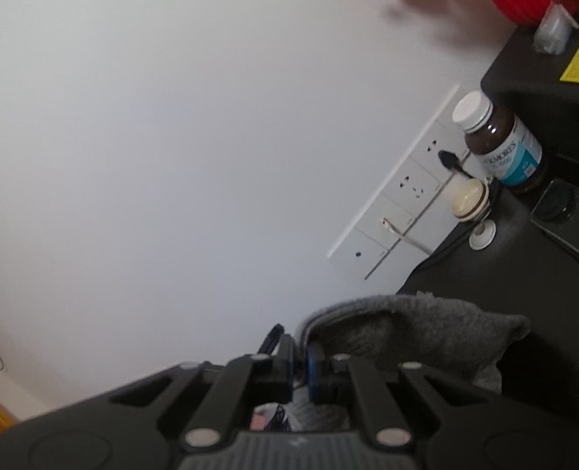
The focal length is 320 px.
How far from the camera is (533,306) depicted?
0.29 meters

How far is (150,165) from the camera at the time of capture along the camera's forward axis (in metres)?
0.56

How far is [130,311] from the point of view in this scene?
71.6cm

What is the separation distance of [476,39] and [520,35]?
0.294 ft

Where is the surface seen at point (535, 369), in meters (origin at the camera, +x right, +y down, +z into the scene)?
(0.260, 0.135, 0.244)

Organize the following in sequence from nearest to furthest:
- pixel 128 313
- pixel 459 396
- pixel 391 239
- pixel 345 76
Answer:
pixel 459 396 < pixel 345 76 < pixel 391 239 < pixel 128 313

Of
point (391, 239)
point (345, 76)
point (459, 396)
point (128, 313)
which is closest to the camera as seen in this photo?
point (459, 396)

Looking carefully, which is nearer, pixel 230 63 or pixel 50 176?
pixel 230 63

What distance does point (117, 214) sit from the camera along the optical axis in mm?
611

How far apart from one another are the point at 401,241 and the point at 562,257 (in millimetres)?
315

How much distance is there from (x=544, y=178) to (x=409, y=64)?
0.896 feet

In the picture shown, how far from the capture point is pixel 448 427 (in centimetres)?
4.9

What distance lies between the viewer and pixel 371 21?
0.42 metres

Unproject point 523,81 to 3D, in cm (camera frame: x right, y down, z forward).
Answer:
(28.2, -19.9, 28.4)

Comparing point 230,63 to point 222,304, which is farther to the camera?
point 222,304

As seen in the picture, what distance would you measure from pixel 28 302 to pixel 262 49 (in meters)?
1.01

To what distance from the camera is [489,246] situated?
41.9 centimetres

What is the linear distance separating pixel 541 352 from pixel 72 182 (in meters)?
0.86

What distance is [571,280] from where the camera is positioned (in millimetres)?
253

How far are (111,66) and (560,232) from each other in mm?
754

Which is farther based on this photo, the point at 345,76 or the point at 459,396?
the point at 345,76

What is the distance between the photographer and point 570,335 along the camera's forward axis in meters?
0.22

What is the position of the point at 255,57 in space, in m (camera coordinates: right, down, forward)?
(-0.056, -0.291, 0.466)
